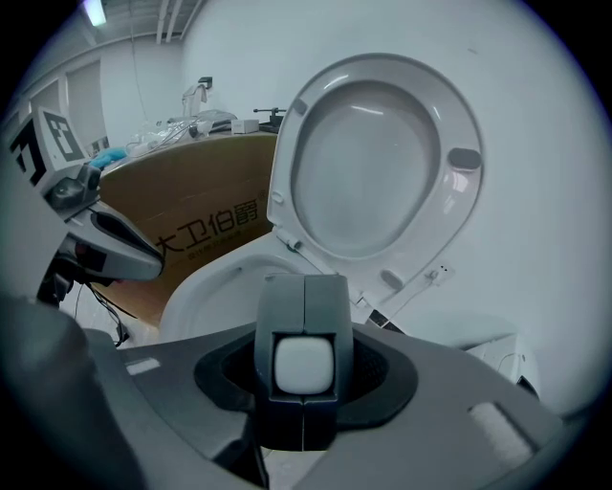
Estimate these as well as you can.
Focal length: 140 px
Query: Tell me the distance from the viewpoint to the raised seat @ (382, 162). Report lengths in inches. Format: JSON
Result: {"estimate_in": 7.1}
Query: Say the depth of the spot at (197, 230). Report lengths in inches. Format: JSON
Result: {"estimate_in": 14.1}
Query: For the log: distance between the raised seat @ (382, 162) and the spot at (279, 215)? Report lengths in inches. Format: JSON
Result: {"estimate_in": 10.6}
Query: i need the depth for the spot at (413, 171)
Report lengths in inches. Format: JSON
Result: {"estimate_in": 6.2}
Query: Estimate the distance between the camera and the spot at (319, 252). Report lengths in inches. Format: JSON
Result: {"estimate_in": 13.2}
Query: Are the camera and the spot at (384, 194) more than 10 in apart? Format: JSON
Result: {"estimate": false}
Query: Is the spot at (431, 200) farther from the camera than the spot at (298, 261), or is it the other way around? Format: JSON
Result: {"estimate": "spot at (298, 261)"}
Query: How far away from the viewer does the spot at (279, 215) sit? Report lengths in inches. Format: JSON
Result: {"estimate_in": 14.7}
